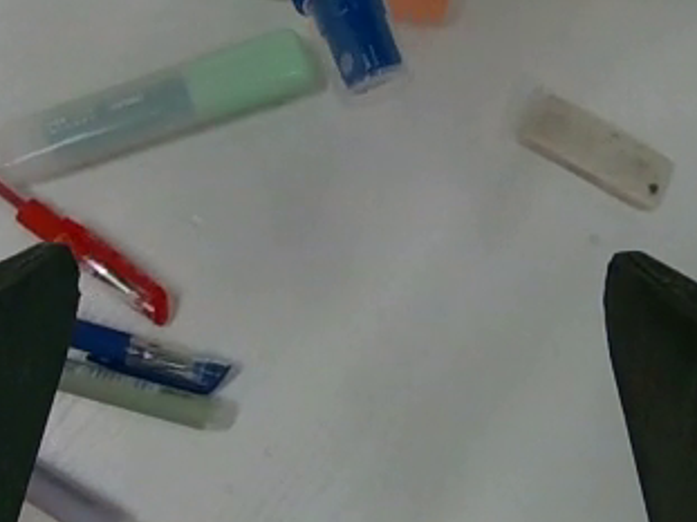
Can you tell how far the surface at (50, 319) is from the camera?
14.1cm.
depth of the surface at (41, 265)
13.8cm.
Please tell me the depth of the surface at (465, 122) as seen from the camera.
33.0cm.
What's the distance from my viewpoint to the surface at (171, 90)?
31.9cm.
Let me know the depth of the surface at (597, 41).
33.6cm.
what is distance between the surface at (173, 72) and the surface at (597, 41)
16.4cm.
